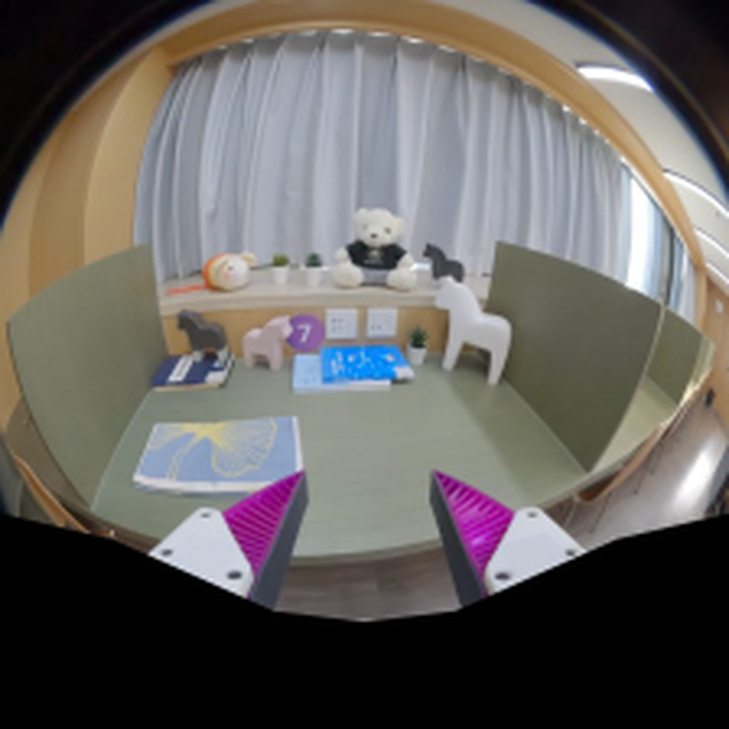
sensor-to-spot at (346, 548) distance ... 35 centimeters
the spot at (275, 327) camera range ... 71 centimeters
camera range to the spot at (421, 545) ... 37 centimeters
sensor-to-spot at (535, 154) distance ... 94 centimeters
the spot at (463, 213) camera depth ... 110 centimeters
measured depth of the spot at (541, 196) ... 109 centimeters
the spot at (395, 206) distance from lens ... 105 centimeters
